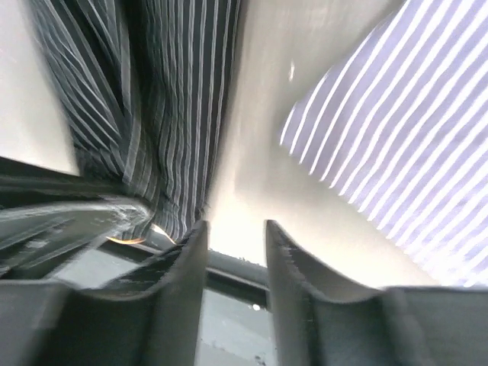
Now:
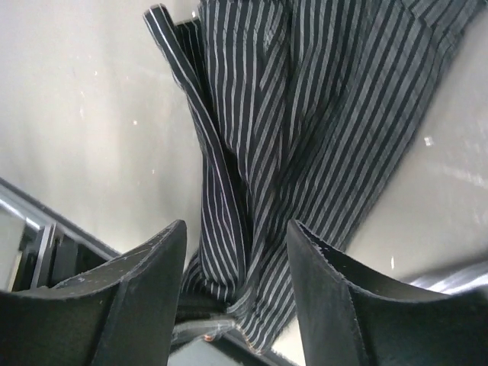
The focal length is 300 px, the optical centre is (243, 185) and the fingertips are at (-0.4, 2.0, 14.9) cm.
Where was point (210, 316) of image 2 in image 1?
[101, 198]
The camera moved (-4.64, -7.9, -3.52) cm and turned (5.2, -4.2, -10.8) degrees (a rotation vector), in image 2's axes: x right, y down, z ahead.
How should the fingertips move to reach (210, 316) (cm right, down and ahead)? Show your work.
In image 1: (101, 198)
Lens distortion: small
Corrected for the turn = (101, 198) rotated by (-5.2, 4.2, 10.8) degrees = (124, 200)
Disparity in y = 200 - 316 = -116 px
Pixels from centre = 200 - 185 = 15 px
Depth = (focal length × move down - pixels from centre × move ahead) / disparity = (300 × (-7.9) - 15 × (-3.52)) / (-116) = (-2370 - (-52.8)) / (-116) = -2317.2 / (-116) = 20.0 cm
Right of the camera = (x - centre x) × depth / focal length = (210 - 243) × 20.0 / 300 = -2.2 cm
Down from the camera = (y - centre y) × depth / focal length = (316 - 185) × 20.0 / 300 = 8.7 cm
Offset = (right, down, depth) - fingertips = (-2.2, 8.7, 20.0) - (-0.4, 2.0, 14.9) = (-1.8, 6.7, 5.1) cm
Is that point where the fingertips would close? no
